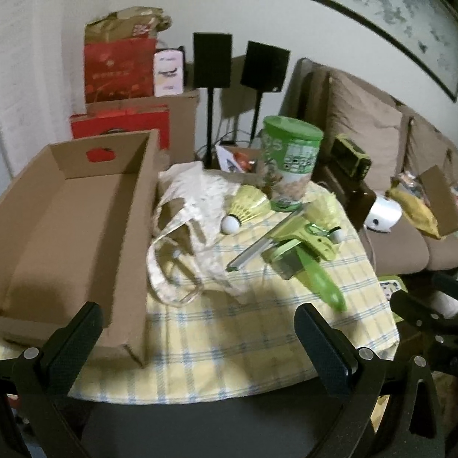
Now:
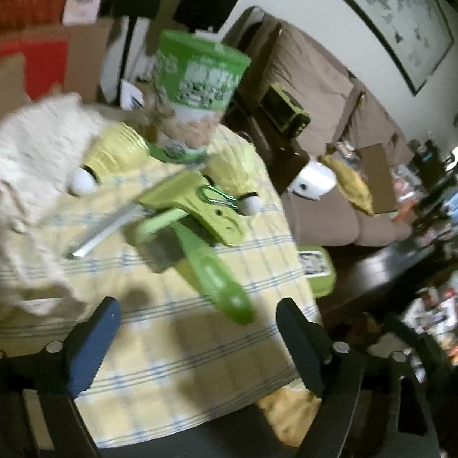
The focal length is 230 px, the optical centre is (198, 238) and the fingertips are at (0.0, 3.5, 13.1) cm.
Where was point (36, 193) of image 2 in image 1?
[208, 229]
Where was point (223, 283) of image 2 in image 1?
[326, 284]
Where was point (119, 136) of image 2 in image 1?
[251, 194]
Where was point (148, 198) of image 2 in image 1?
[274, 234]
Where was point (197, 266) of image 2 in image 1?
[310, 274]
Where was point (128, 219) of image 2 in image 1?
[264, 247]
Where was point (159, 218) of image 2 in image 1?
[285, 245]
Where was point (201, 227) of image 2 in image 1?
[310, 250]
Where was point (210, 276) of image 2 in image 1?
[318, 280]
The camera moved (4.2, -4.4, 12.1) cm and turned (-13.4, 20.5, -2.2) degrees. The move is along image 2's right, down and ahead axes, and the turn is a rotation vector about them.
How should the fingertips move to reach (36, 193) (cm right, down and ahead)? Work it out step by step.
Match in image 1: (208, 229)
Lens distortion: too large to triangulate
Depth: about 14.8 cm
Right of the camera: about -13.0 cm
Down from the camera: about -3.6 cm
Offset = (right, down, depth) - fingertips = (-13.0, -3.6, 14.8) - (0.0, 3.5, 13.1) = (-13.0, -7.1, 1.7) cm
Would the fingertips close on that exact spot? no
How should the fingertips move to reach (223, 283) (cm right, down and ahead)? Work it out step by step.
Match in image 1: (326, 284)
Lens distortion: too large to triangulate
Depth: about 19.8 cm
Right of the camera = (x - centre x) * depth / focal length = (223 - 198) * 19.8 / 230 = 2.2 cm
Down from the camera = (y - centre y) * depth / focal length = (283 - 238) * 19.8 / 230 = 3.9 cm
Offset = (right, down, depth) - fingertips = (2.2, 3.9, 19.8) - (0.0, 3.5, 13.1) = (2.2, 0.4, 6.7) cm
Would the fingertips close on that exact spot? no
